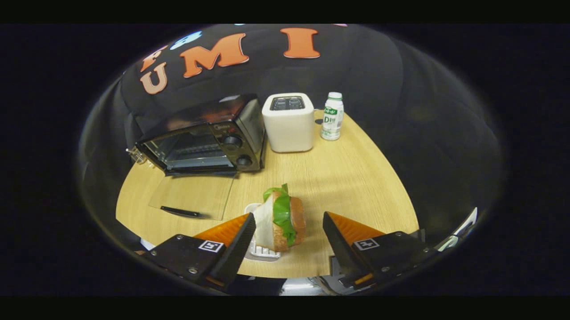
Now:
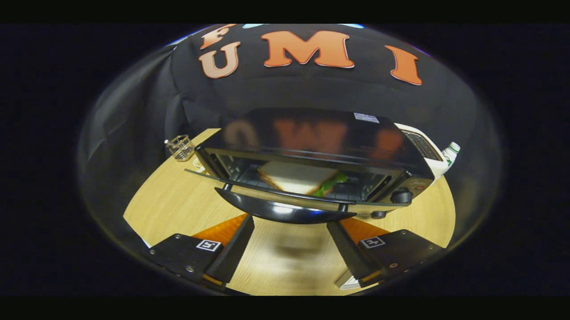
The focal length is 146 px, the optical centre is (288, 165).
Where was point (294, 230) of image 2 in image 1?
[198, 186]
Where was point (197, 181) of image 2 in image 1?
[150, 174]
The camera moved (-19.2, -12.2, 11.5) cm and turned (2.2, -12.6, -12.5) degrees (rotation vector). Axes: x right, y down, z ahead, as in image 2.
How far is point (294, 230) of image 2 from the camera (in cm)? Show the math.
Match in image 1: (198, 186)
Lens distortion: too large to triangulate
Depth: about 27.8 cm
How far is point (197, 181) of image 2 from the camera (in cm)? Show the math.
Match in image 1: (150, 174)
Lens distortion: too large to triangulate
Depth: about 41.8 cm
